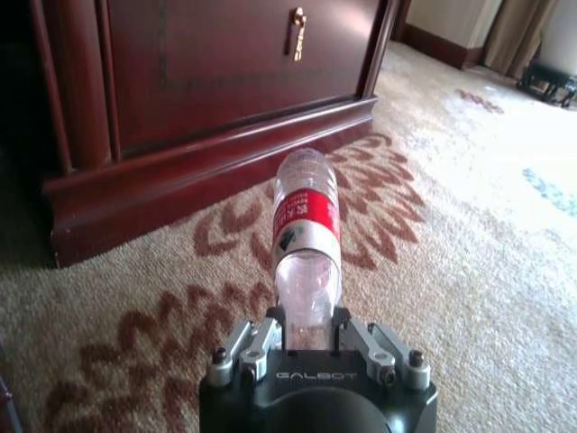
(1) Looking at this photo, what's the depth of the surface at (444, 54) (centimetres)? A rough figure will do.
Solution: About 200 centimetres.
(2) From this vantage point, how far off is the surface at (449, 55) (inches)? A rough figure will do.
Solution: 78 inches, roughly.
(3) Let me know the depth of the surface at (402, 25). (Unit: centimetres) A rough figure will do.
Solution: 213 centimetres or so.
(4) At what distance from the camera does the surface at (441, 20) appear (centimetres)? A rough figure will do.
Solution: It's 200 centimetres away.
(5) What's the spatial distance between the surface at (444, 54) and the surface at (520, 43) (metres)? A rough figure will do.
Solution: 0.73 metres or so.
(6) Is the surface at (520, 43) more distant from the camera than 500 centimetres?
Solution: no
